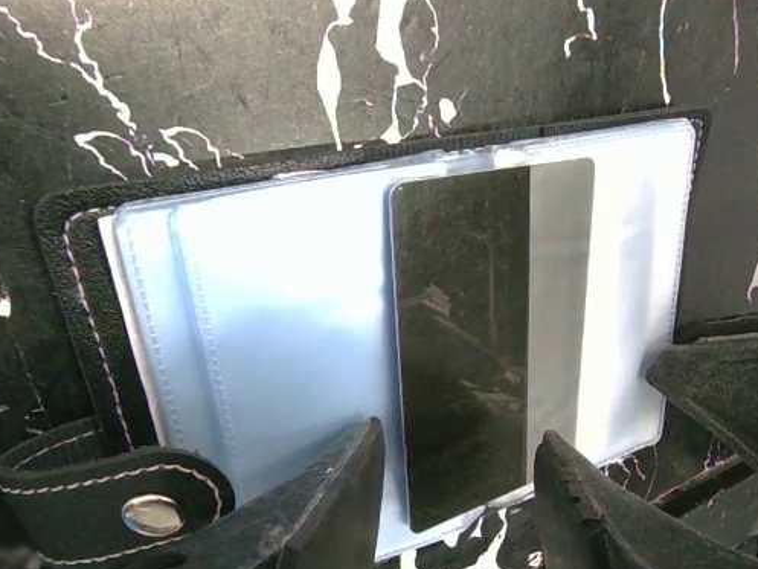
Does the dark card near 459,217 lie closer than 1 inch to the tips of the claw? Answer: No
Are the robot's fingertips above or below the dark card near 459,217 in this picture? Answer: Below
